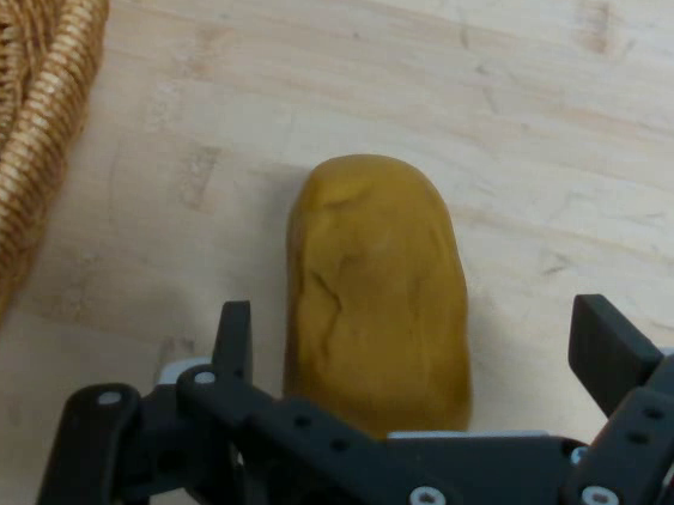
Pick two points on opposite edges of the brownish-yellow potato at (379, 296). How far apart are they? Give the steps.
Actual size ≈ 4.6 cm
Edge pixels: (287, 296), (467, 296)
Size in the image = 467 − 287 = 180 px
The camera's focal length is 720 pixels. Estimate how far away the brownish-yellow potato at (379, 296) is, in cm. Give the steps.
Distance = focal length × actual size ÷ size in the image = 720 × 4.6 ÷ 180 = 18.4 cm
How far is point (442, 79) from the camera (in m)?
0.259
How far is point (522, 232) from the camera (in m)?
0.243
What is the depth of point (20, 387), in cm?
22.3
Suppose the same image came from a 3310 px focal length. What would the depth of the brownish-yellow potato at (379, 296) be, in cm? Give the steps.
Distance = focal length × actual size ÷ size in the image = 3310 × 4.6 ÷ 180 = 84.6 cm
